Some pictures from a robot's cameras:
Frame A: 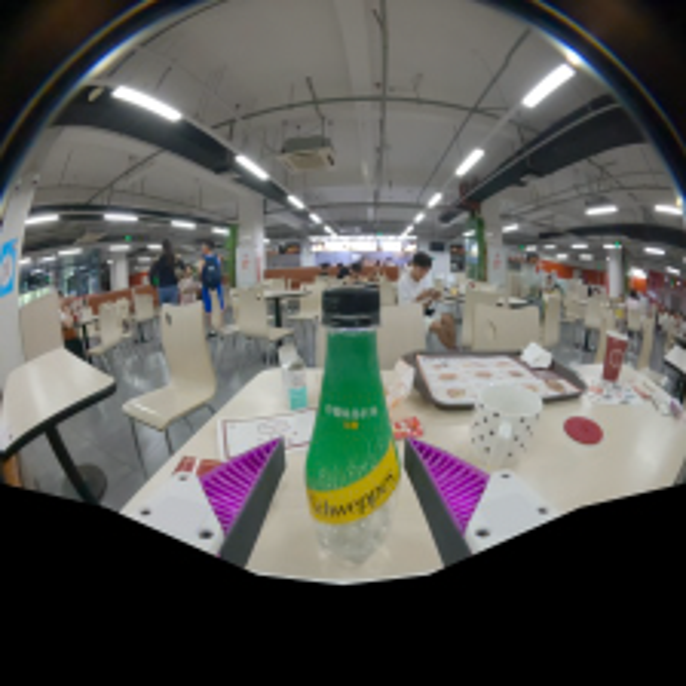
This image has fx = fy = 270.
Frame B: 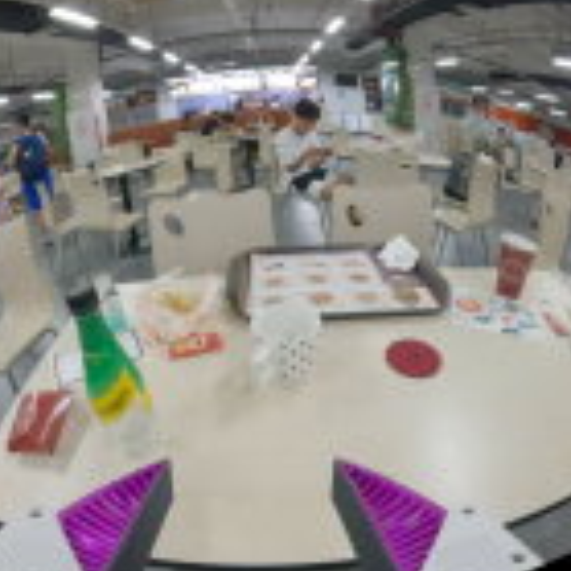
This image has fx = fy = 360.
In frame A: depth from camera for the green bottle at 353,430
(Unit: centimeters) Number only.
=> 14
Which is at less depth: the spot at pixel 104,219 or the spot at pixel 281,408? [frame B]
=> spot at pixel 281,408
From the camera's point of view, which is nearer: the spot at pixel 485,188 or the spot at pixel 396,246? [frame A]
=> spot at pixel 485,188
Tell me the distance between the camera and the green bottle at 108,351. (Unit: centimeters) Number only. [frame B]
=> 30
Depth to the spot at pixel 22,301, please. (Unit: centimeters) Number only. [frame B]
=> 122
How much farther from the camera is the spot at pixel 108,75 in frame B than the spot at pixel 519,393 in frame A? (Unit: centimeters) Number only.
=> 577
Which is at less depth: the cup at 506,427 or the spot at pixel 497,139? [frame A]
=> cup at 506,427
